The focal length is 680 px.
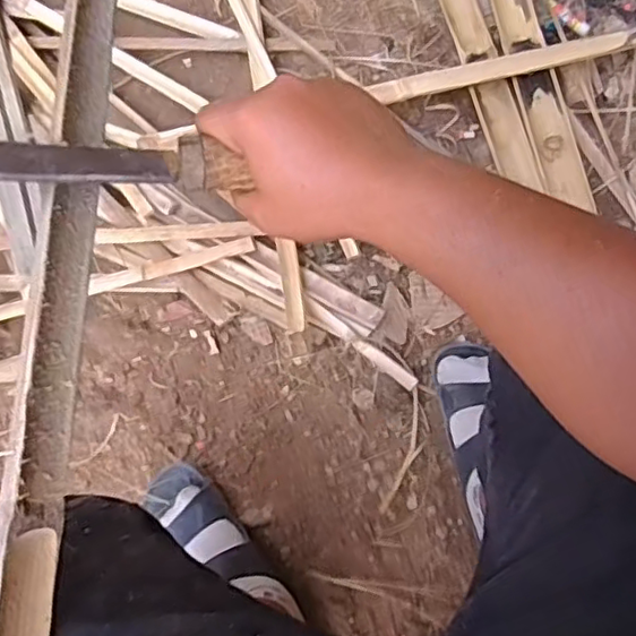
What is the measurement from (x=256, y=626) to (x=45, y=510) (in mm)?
148

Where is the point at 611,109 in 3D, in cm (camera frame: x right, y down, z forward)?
(41.0, -29.1, 87.4)

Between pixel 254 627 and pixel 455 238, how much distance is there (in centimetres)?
27.2

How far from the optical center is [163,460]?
2.770 feet

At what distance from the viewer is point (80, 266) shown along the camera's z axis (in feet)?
1.316

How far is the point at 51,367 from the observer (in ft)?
1.255

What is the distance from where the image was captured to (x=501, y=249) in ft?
1.008

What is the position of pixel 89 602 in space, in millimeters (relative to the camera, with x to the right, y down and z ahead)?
(-116, 150, 395)

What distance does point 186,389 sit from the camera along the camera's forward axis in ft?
2.853

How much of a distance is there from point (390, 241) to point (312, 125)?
2.91 inches

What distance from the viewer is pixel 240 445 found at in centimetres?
83.0

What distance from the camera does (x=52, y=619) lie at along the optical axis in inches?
14.82

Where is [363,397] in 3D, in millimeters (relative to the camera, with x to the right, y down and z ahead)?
(62, 89, 803)

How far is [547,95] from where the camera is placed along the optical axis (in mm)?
861

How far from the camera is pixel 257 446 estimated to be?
0.827m

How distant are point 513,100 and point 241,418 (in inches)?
21.22

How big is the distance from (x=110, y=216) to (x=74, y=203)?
51.3 cm

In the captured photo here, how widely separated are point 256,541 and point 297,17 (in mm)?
720
